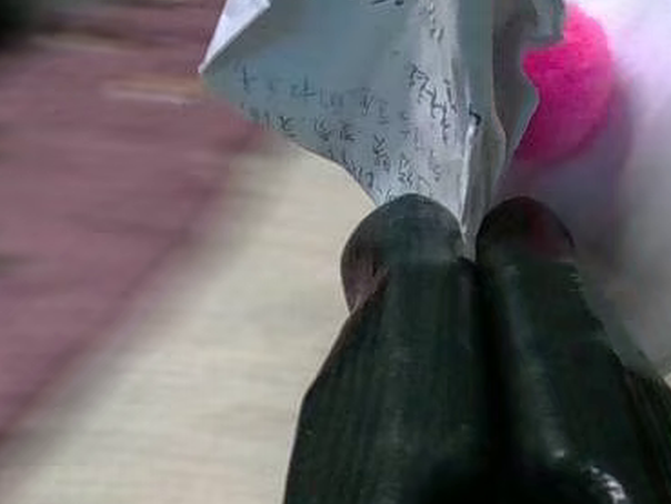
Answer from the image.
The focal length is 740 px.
What distance separates the point at (371, 50) from the camera (meters)?
Roughly 0.125 m
What distance is the point at (262, 97) from the camera at (meters)?
Roughly 0.144 m
whats closer to the camera the point at (520, 42) or the point at (71, 341)
The point at (520, 42)
Please determine whether the point at (219, 250) is closer to the camera than the point at (510, 22). Write 1 for yes and 0 for no.
0
